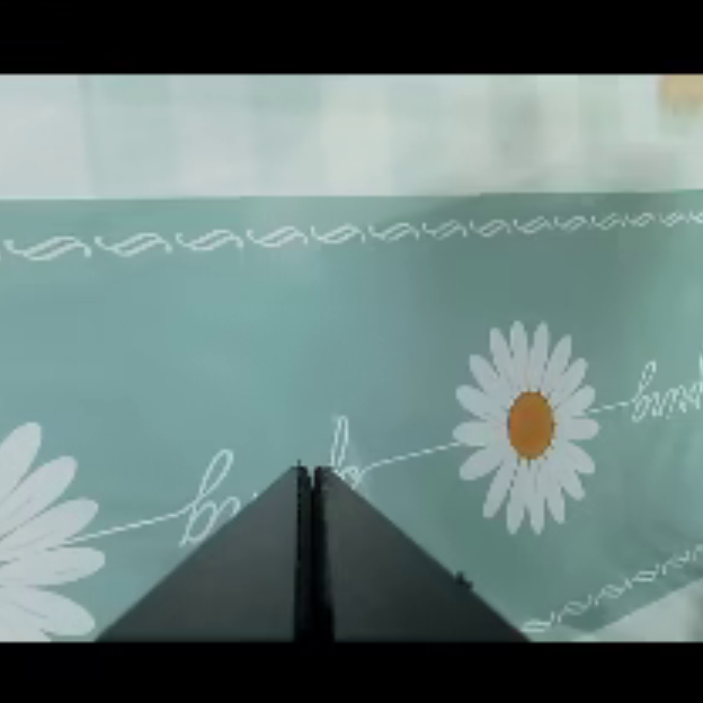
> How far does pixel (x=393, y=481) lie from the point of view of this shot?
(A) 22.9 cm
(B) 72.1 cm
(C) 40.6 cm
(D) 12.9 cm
C
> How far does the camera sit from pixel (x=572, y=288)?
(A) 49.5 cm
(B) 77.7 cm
A
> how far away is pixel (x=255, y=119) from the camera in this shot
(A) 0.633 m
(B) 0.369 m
B
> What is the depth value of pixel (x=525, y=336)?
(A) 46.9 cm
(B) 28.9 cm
A
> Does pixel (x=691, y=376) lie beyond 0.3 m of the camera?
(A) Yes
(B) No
A
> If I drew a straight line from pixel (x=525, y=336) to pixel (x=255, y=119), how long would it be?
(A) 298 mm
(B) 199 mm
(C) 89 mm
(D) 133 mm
B
